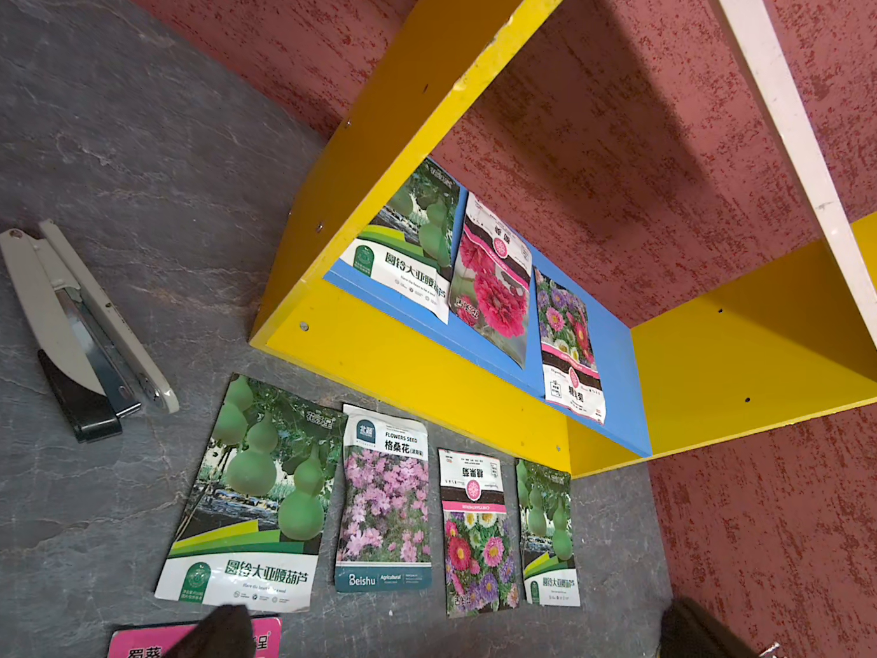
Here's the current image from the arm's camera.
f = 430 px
> Should someone push the stapler leftward, as the camera sees it, to bring it within the gripper's reach?
[A] no
[B] yes
A
> Gripper's leading side when heading for the stapler, camera view: right or left?
[A] right
[B] left
B
